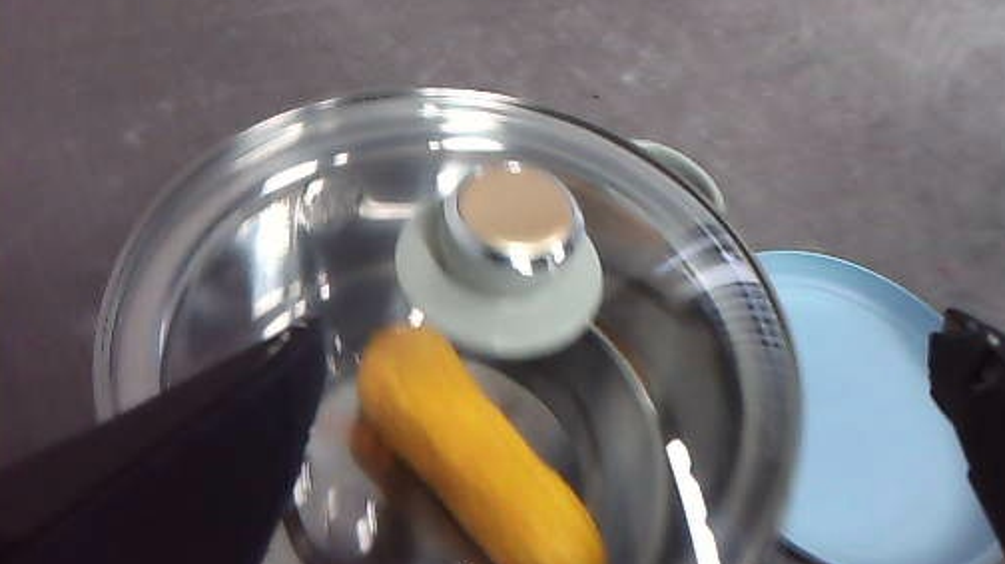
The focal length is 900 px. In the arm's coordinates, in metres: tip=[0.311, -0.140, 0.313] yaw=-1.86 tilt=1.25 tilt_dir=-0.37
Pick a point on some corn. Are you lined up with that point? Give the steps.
Corn: pixel (481, 469)
Where the gripper would land if lowered straight down: below the image
Gap right in the image ≈ -0.007 m
Gap up in the image ≈ 0.101 m
Image right, in the arm's axes = (cos(yaw), sin(yaw)) = (cos(-1.86), sin(-1.86)) = (-0.285, -0.958)
Image up, in the arm's axes = (-sin(yaw), cos(yaw)) = (0.958, -0.285)
Move = gap right · image right + gap up · image up = -0.007 · (-0.285, -0.958) + 0.101 · (0.958, -0.285) = (0.099, -0.022) m
New position = tip + move = (0.311, -0.140) + (0.099, -0.022) = (0.410, -0.162) m
Distance to move = √(0.099² + (-0.022)²) = 0.101 m
Lined up (within 0.02 m)? 0.101 ≥ 0.02, so no
